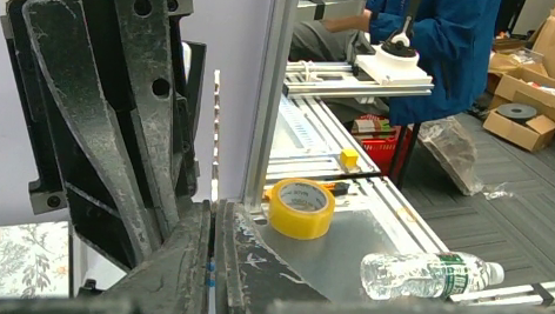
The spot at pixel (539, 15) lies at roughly 4.5 m from the camera.
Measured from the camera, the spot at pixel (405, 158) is 2.0 m away.
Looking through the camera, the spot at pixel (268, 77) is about 0.7 m away.
